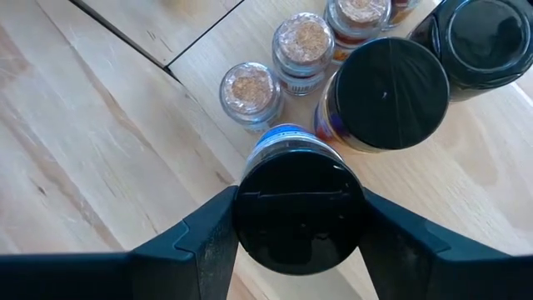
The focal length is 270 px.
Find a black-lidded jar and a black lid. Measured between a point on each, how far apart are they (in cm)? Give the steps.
Black-lidded jar: pixel (475, 32), depth ≈ 10.8 cm
Black lid: pixel (393, 88), depth ≈ 10.3 cm
Gap in the image plane ≈ 4.3 cm
Depth gap = 10.8 - 10.3 = 0.5 cm
Distance = √(gap in the image plane² + depth gap²) = √(4.3² + 0.5²) = 4.3 cm
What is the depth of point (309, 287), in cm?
25.7
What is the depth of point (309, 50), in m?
0.159
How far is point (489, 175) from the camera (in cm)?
20.8
